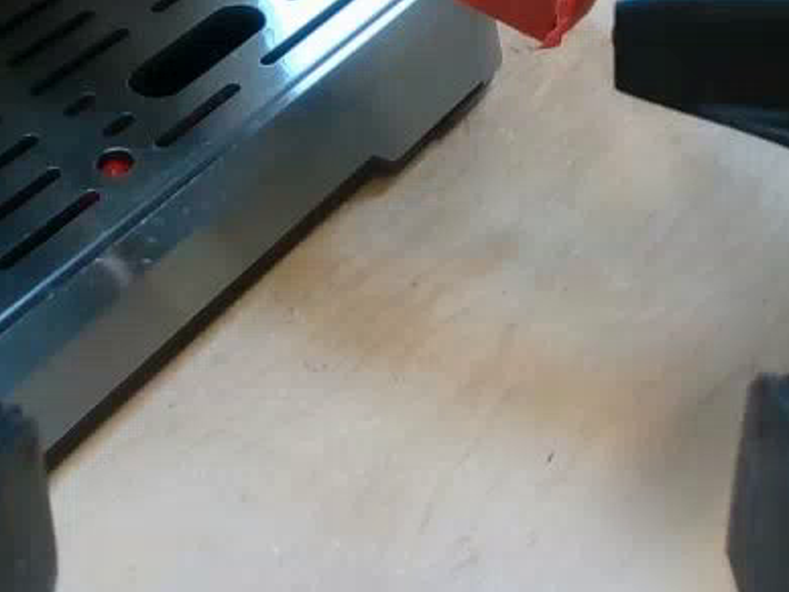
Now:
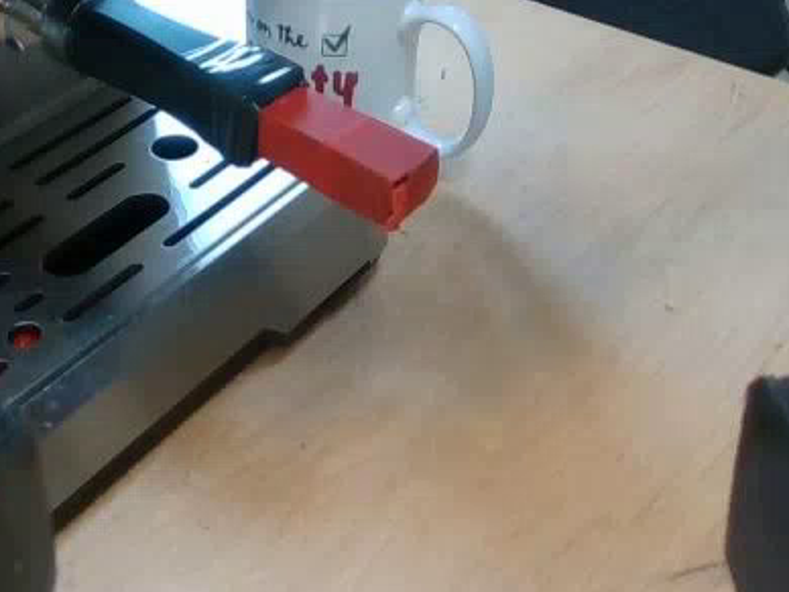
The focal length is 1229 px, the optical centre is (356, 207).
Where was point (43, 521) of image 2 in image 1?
on the gripper
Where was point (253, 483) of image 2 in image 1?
[362, 323]
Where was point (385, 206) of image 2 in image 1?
[546, 18]
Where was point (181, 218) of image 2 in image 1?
[279, 34]
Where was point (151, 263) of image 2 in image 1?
[249, 83]
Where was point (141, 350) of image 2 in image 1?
[242, 180]
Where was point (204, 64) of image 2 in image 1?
out of view
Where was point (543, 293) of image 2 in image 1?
[673, 118]
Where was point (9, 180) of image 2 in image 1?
out of view
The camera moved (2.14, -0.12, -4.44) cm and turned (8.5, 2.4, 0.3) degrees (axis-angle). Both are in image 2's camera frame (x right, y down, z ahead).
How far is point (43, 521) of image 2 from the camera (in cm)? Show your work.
In image 1: it moves with the camera, so can't triangulate
Estimated depth ≈ 12.1 cm
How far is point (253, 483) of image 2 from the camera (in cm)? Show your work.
In image 1: (362, 323)
Lens distortion: small
Without the rotation = (362, 323) rotated by (-8.5, -2.4, -0.3) degrees = (311, 511)
Disparity in x = 311 − 253 = 58 px
Pixels from centre = 311 − 356 = -45 px
Depth = (focal length × move right − pixels from centre × move ahead) / disparity = (1229 × 2.14 − (-45) × (-4.44)) / 58 = (2630.06 − 199.8) / 58 = 2430.26 / 58 = 41.9 cm
